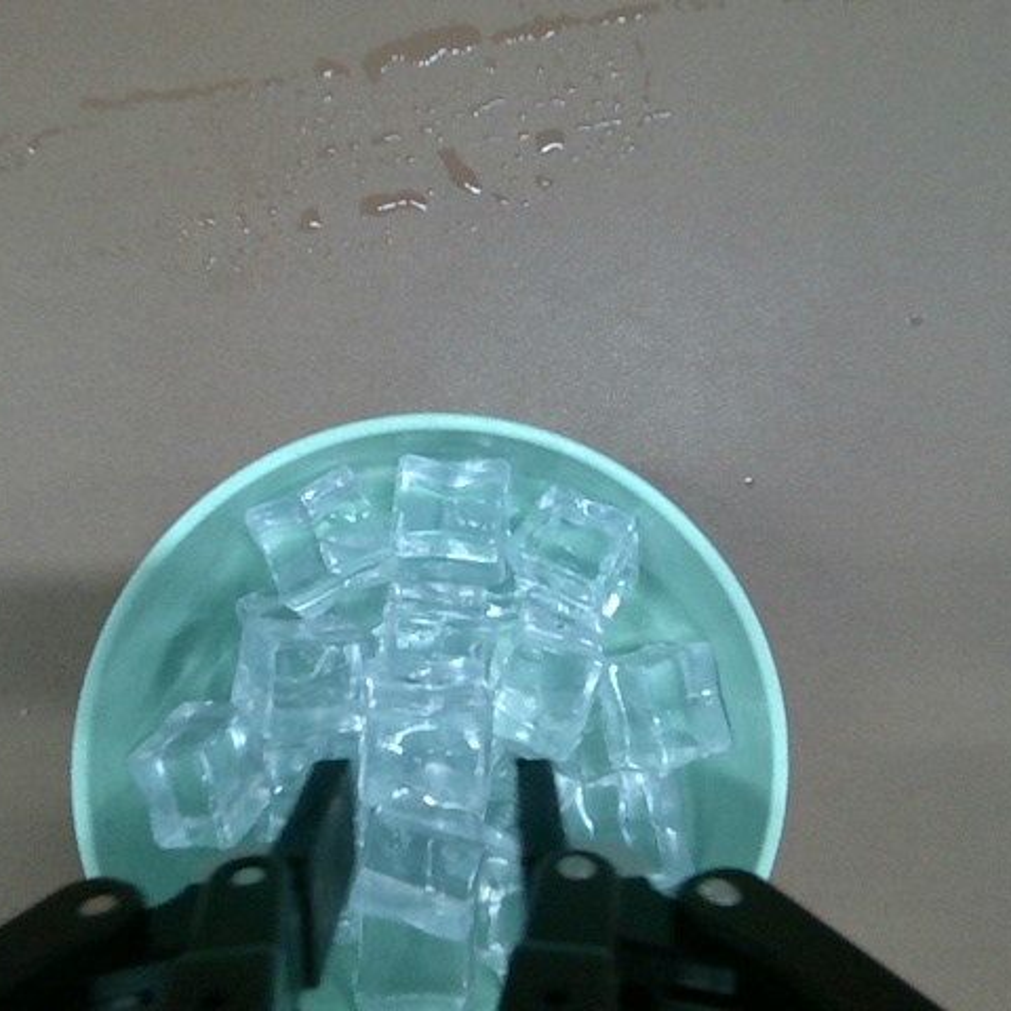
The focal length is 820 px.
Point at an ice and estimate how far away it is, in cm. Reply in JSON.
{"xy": [199, 778], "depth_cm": 16.1}
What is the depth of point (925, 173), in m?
0.209
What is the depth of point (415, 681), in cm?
16.8
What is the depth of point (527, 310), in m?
0.204
